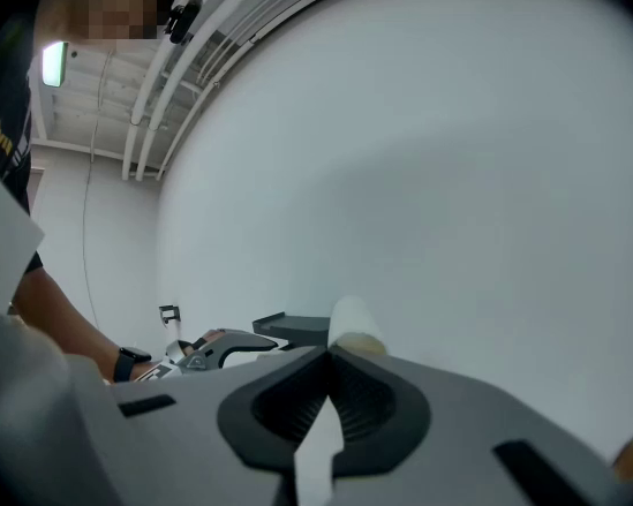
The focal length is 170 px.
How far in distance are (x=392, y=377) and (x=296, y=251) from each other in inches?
12.62

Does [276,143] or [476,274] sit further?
[276,143]

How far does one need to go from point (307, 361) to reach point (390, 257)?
0.220 meters

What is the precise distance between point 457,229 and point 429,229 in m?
0.041

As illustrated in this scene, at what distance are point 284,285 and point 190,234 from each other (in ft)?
2.283

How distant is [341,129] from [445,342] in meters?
0.435

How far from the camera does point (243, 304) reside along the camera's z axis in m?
0.471

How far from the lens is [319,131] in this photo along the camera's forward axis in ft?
1.147

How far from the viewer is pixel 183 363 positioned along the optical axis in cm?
15.7

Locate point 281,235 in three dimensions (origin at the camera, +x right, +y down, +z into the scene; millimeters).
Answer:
(-79, -40, 393)

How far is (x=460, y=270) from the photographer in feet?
0.651

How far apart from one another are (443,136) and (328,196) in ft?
0.761

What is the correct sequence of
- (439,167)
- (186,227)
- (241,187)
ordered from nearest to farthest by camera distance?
(439,167)
(241,187)
(186,227)

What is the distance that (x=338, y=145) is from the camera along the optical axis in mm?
321

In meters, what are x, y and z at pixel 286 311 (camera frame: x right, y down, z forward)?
(-0.068, 0.132, 0.376)

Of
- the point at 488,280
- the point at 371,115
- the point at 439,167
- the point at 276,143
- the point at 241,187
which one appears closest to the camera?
the point at 488,280

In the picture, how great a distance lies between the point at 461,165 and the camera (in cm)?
19.7

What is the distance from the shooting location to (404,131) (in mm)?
247

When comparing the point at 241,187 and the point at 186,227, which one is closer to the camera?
the point at 241,187

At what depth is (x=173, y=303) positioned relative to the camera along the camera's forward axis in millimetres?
983

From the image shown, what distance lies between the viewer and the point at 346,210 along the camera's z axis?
305mm

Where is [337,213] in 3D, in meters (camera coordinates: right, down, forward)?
(0.038, -0.073, 0.316)

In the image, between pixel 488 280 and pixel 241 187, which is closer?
pixel 488 280
